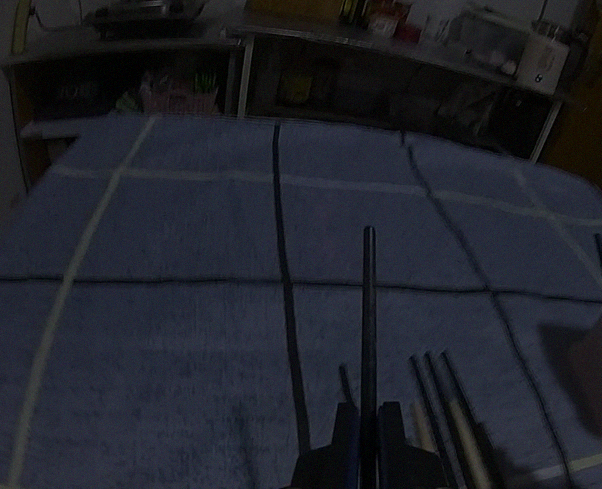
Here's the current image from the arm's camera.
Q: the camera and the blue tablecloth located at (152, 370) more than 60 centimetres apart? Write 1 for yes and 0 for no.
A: 0
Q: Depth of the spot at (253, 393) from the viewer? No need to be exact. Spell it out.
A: twenty-three centimetres
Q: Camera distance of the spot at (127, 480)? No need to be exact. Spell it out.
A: eighteen centimetres
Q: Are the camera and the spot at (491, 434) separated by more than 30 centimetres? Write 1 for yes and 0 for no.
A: 0
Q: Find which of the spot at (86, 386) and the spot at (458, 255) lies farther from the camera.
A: the spot at (458, 255)
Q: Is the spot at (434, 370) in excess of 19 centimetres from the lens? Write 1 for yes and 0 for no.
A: 1
